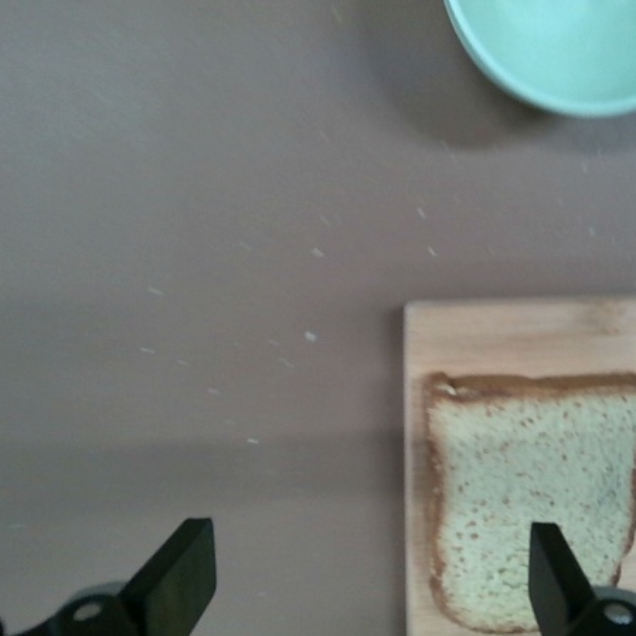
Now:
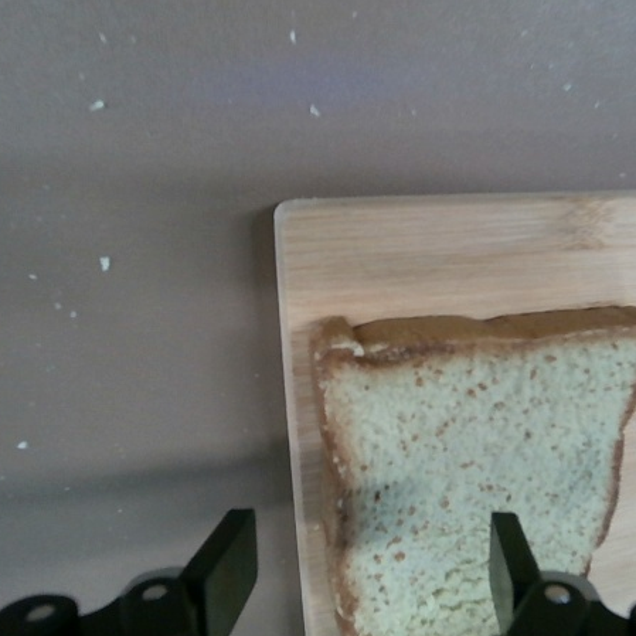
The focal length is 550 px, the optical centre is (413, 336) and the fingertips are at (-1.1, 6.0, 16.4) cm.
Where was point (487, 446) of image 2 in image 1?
[535, 463]
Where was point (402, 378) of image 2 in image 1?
[478, 411]
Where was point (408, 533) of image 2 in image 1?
[480, 519]
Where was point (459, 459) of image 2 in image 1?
[515, 470]
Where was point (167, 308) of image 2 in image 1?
[340, 363]
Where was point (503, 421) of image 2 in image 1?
[546, 446]
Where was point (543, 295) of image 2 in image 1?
[577, 364]
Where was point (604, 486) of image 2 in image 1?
[626, 504]
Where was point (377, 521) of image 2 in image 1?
[460, 507]
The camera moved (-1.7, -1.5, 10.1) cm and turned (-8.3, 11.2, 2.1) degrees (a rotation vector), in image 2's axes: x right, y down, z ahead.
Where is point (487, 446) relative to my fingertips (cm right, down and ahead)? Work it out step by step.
Match in image 1: (535, 463)
Lens distortion: small
Without the rotation = (535, 463) rotated by (8.3, -11.2, -2.1) degrees = (427, 377)
Disparity in y = 377 - 446 = -69 px
Pixels from centre = 377 - 336 = 41 px
Depth = (focal length * move down - pixels from centre * move ahead) / disparity = (550 * (-1.5) - 41 * 10.1) / (-69) = (-825 - 414.1) / (-69) = -1239.1 / (-69) = 18.0 cm
Right of the camera = (x - centre x) * depth / focal length = (487 - 413) * 18.0 / 550 = 2.4 cm
Down from the camera = (y - centre y) * depth / focal length = (446 - 336) * 18.0 / 550 = 3.6 cm
Offset = (right, down, depth) - fingertips = (2.4, 3.6, 18.0) - (-1.1, 6.0, 16.4) = (3.5, -2.4, 1.6) cm
Between the fingers? no
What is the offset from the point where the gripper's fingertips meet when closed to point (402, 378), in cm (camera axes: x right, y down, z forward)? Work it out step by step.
Match in image 1: (478, 411)
Lens distortion: small
Without the rotation = (478, 411) rotated by (8.3, -11.2, -2.1) degrees = (371, 330)
Disparity in y = 330 - 378 = -48 px
Pixels from centre = 330 - 336 = -6 px
Depth = (focal length * move down - pixels from centre * move ahead) / disparity = (550 * (-1.5) - (-6) * 10.1) / (-48) = (-825 - (-60.6)) / (-48) = -764.4 / (-48) = 15.9 cm
Right of the camera = (x - centre x) * depth / focal length = (402 - 413) * 15.9 / 550 = -0.3 cm
Down from the camera = (y - centre y) * depth / focal length = (378 - 336) * 15.9 / 550 = 1.2 cm
Offset = (right, down, depth) - fingertips = (-0.3, 1.2, 15.9) - (-1.1, 6.0, 16.4) = (0.8, -4.8, -0.5) cm
Between the fingers? no
